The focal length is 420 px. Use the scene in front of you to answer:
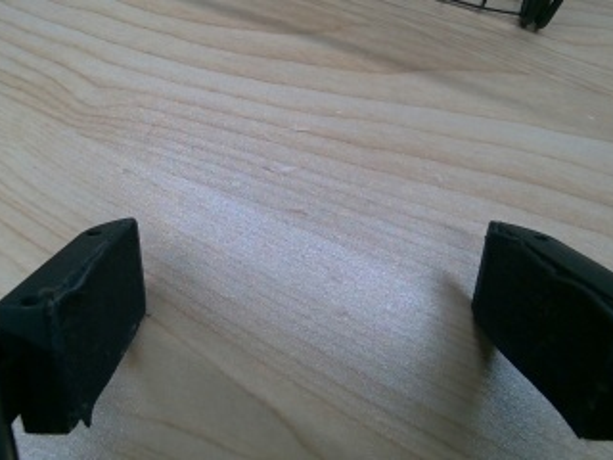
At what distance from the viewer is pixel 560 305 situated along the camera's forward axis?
0.233 feet

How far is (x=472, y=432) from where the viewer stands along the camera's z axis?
3.61 inches

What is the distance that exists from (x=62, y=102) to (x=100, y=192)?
3.8 centimetres

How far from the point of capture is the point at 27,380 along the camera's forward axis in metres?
0.06

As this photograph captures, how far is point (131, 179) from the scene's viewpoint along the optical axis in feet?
0.38

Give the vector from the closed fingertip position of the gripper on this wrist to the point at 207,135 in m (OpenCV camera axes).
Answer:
(-0.029, -0.035, 0.010)

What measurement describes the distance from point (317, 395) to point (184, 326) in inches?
1.35

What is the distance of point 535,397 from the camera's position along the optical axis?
9.6 cm

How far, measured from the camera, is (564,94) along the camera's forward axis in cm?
13.9

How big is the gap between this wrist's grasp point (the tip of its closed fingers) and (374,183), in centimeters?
2.8

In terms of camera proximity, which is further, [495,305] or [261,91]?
[261,91]

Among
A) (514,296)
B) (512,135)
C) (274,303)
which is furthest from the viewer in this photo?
(512,135)

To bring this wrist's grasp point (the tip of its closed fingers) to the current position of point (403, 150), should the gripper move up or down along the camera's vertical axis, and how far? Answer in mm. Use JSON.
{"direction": "up", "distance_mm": 30}

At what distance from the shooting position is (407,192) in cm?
11.8

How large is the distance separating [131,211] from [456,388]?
9.2 cm

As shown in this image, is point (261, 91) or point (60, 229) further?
point (261, 91)

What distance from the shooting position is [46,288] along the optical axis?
5.9 centimetres

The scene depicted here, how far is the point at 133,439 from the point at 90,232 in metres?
0.04

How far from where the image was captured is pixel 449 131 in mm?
129

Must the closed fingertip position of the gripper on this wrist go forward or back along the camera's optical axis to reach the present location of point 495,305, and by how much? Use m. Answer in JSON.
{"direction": "back", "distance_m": 0.027}

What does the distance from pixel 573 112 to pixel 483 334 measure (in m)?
0.08

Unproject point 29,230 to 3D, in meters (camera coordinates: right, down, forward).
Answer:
(-0.074, 0.000, 0.105)

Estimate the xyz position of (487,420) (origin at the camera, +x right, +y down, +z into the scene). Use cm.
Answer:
(3.9, 4.1, 9.3)

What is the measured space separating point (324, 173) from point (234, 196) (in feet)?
0.09

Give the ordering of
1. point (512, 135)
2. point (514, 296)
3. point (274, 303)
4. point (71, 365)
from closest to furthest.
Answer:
point (71, 365) → point (514, 296) → point (274, 303) → point (512, 135)

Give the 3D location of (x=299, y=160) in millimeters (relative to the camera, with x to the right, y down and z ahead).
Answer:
(-2, -20, 121)

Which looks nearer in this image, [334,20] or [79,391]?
[79,391]
